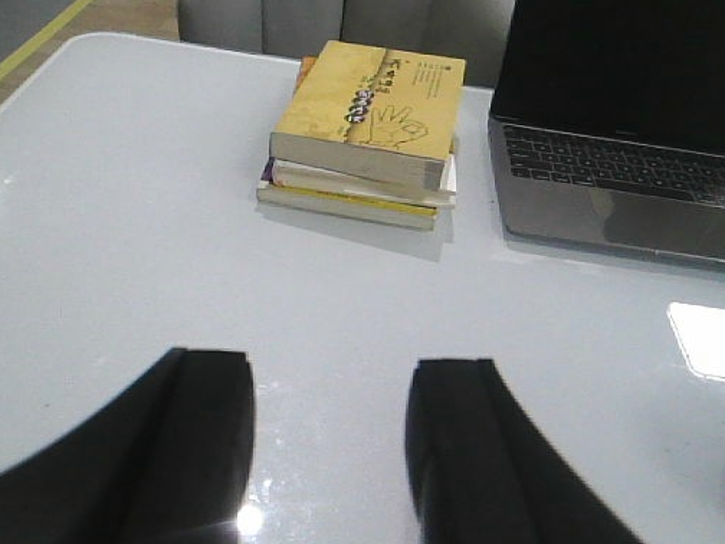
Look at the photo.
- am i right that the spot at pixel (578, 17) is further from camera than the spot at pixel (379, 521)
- yes
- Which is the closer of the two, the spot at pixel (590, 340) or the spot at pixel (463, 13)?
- the spot at pixel (590, 340)
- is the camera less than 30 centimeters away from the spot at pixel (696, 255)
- no
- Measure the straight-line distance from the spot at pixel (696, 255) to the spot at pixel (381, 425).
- 33.9 centimeters
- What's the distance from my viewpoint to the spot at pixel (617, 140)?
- 75.9 centimeters
